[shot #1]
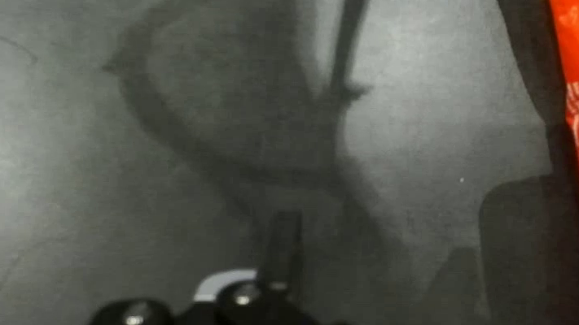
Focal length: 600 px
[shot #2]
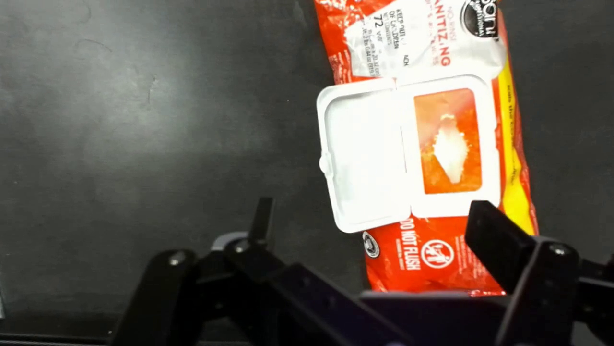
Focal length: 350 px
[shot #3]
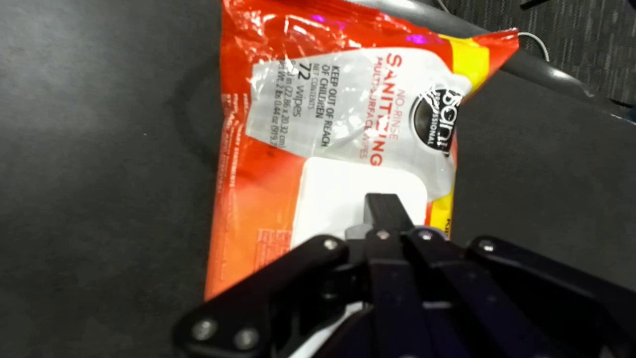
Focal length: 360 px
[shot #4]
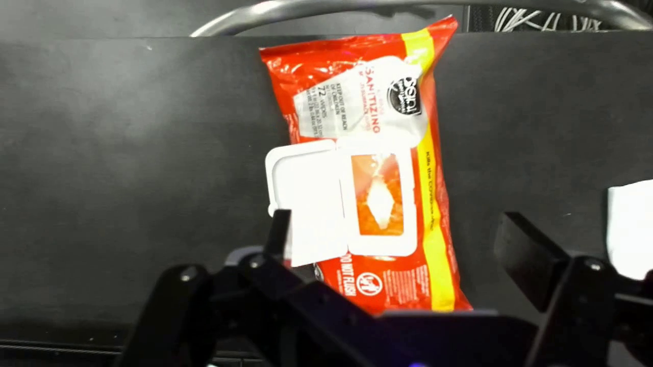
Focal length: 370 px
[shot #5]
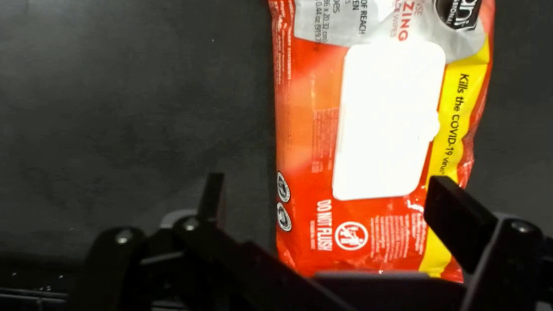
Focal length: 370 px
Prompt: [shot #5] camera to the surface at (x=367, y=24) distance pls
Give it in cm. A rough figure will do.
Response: 21 cm

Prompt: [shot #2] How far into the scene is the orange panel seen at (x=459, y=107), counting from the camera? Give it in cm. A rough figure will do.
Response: 26 cm

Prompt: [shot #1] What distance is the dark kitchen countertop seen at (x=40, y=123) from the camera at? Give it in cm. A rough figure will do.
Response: 21 cm

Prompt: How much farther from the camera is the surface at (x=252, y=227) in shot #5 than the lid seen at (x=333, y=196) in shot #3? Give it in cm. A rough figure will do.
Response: 15 cm

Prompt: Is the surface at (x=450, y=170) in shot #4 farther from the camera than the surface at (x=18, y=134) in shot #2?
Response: yes

